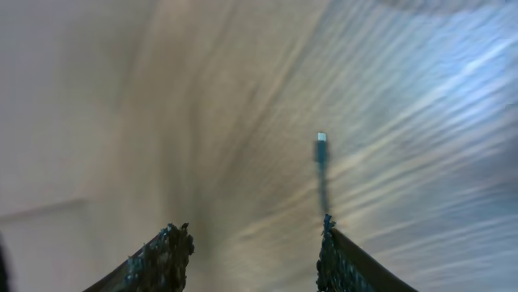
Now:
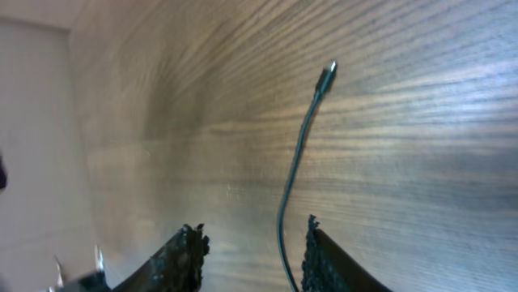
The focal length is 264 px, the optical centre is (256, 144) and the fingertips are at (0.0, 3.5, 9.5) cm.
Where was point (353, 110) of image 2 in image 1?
[358, 166]
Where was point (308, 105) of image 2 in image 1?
[316, 178]
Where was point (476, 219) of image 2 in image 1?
out of view
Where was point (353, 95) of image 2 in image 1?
[349, 152]
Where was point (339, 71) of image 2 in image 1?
[329, 138]
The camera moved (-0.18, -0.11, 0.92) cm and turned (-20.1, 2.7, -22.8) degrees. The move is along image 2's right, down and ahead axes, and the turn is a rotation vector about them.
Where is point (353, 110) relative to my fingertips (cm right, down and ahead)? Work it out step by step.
Match in image 1: (358, 166)
Lens distortion: small
With the camera's turn undone = (358, 166) rotated by (20.1, -2.7, 22.8) degrees = (347, 110)
Shift in x = 347 - 353 = -6 px, too small to triangulate
Estimated depth: about 22.1 cm
Right of the camera = (x - centre x) * depth / focal length = (353 - 256) * 22.1 / 264 = 8.1 cm
Down from the camera = (y - centre y) * depth / focal length = (110 - 144) * 22.1 / 264 = -2.8 cm
From the fingertips = (right, down, depth) - fingertips = (8.1, -2.8, 22.1) - (0.0, 3.5, 9.5) = (8.1, -6.3, 12.6) cm
Between the fingers? no
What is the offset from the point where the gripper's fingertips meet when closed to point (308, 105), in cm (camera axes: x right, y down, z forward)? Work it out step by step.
Match in image 1: (316, 178)
Lens distortion: small
With the camera's turn undone = (316, 178) rotated by (20.1, -2.7, 22.8) degrees = (304, 105)
Shift in x = 304 - 308 = -4 px, too small to triangulate
Estimated depth: about 25.0 cm
Right of the camera = (x - centre x) * depth / focal length = (308 - 256) * 25.0 / 264 = 4.9 cm
Down from the camera = (y - centre y) * depth / focal length = (105 - 144) * 25.0 / 264 = -3.7 cm
From the fingertips = (right, down, depth) - fingertips = (4.9, -3.7, 25.0) - (0.0, 3.5, 9.5) = (4.9, -7.2, 15.5) cm
Between the fingers? no
